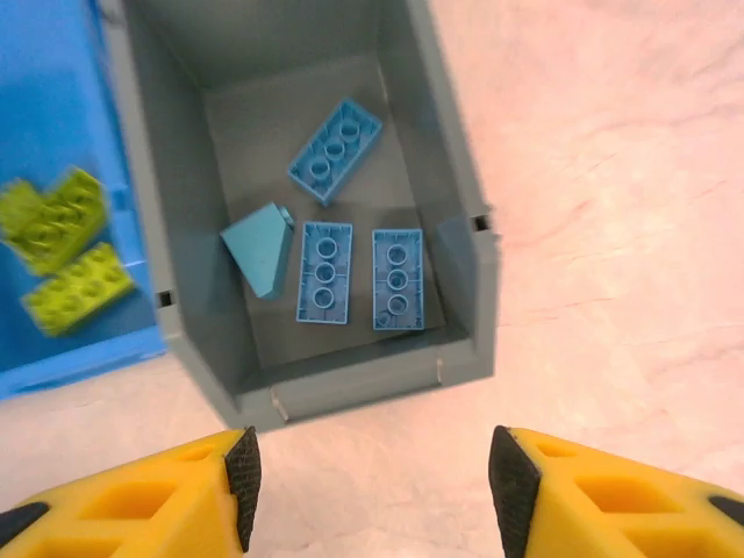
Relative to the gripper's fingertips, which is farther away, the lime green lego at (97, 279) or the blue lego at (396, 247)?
the lime green lego

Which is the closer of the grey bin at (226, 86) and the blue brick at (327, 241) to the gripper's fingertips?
the blue brick

